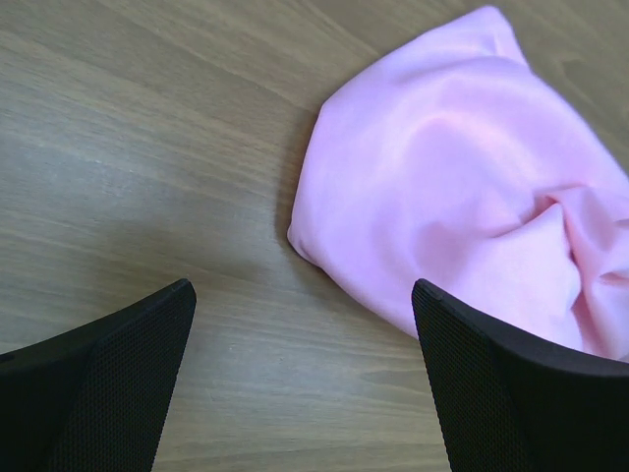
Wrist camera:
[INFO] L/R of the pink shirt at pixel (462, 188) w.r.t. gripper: Right
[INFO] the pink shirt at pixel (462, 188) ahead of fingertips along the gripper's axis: 10.8 centimeters
